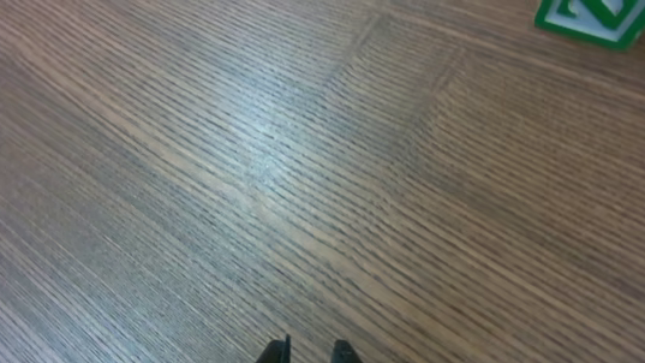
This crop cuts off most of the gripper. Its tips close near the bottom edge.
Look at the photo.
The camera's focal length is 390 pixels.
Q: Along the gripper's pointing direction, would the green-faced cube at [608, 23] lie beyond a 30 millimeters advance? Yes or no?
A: Yes.
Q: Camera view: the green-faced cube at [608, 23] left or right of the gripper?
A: Right.
